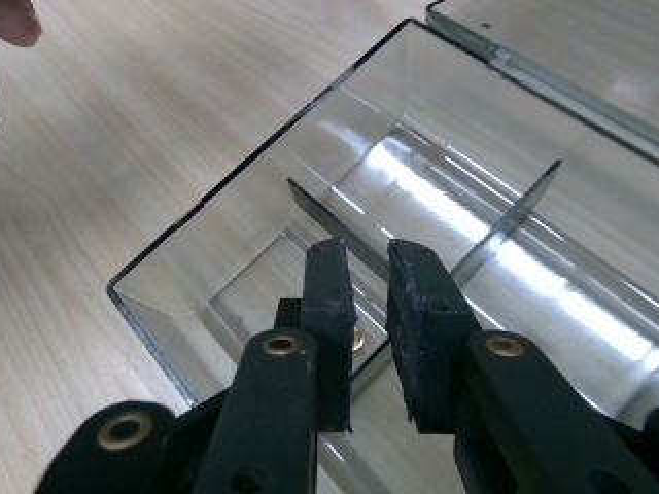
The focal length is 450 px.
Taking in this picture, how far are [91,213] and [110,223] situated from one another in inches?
0.46

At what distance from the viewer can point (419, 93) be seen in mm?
171

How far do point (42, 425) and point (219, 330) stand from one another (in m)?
0.07

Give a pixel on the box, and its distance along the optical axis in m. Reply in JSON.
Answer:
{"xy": [468, 206], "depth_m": 0.160}

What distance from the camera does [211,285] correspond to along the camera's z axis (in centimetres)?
16.2

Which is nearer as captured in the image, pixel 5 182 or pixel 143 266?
pixel 143 266

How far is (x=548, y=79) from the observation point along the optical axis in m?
0.17

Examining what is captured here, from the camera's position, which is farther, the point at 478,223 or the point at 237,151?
the point at 237,151

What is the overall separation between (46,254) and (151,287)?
0.276 ft

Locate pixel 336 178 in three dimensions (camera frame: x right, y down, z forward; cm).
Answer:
(0.3, -2.7, 17.3)

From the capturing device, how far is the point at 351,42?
201mm

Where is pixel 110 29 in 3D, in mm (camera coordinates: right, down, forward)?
(-116, -115, 235)

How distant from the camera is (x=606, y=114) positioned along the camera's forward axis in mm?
165

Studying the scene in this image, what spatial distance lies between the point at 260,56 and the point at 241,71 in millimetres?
11

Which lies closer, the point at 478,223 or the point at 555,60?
the point at 478,223

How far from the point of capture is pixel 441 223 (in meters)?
0.16

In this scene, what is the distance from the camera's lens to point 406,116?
0.18 metres

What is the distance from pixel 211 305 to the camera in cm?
16.3
